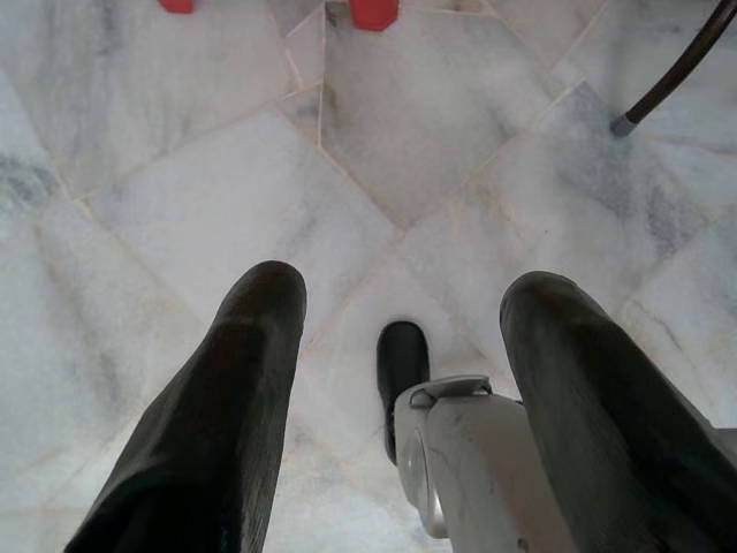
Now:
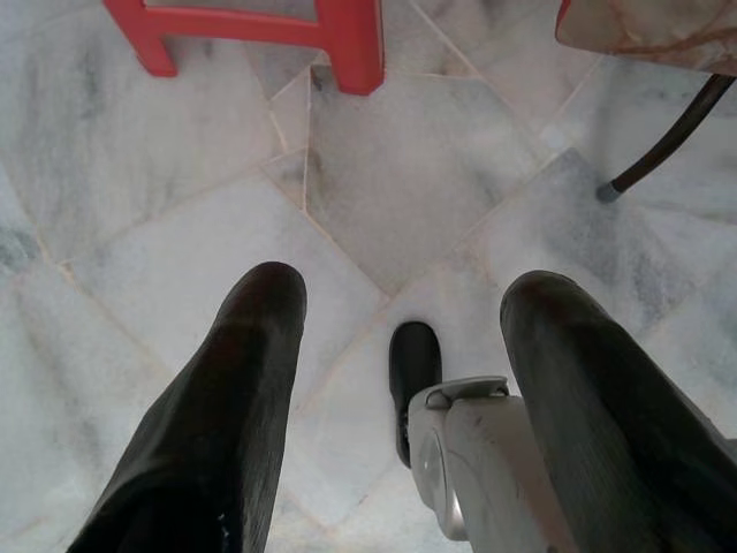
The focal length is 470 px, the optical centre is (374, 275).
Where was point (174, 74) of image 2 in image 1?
[190, 10]
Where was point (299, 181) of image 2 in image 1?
[314, 116]
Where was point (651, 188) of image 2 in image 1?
[664, 122]
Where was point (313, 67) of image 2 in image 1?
[328, 3]
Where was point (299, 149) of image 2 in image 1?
[314, 85]
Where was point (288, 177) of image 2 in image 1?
[303, 113]
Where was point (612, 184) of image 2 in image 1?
[625, 117]
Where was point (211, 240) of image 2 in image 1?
[226, 174]
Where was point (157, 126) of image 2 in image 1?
[173, 62]
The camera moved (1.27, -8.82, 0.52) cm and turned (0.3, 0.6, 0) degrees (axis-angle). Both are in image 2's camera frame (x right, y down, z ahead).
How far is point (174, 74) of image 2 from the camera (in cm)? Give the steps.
Match in image 1: (190, 10)
Lens distortion: small
Without the rotation = (190, 10) rotated by (-0.3, -0.6, 0) degrees = (185, 12)
Shift in y = 12 - 74 = -62 px
Pixels from centre = 12 - 275 = -263 px
Depth = (focal length × move down - pixels from centre × move ahead) / shift = (470 × (-8.82) - (-263) × 0.52) / (-62) = (-4145.4 - (-136.76)) / (-62) = -4008.64 / (-62) = 64.7 cm
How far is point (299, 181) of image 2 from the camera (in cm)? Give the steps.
Match in image 1: (314, 116)
Lens distortion: small
Without the rotation = (314, 116) rotated by (-0.3, -0.6, 0) degrees = (309, 119)
Shift in y = 119 - 181 = -62 px
Pixels from centre = 119 - 275 = -156 px
Depth = (focal length × move down - pixels from centre × move ahead) / shift = (470 × (-8.82) - (-156) × 0.52) / (-62) = (-4145.4 - (-81.12)) / (-62) = -4064.28 / (-62) = 65.6 cm
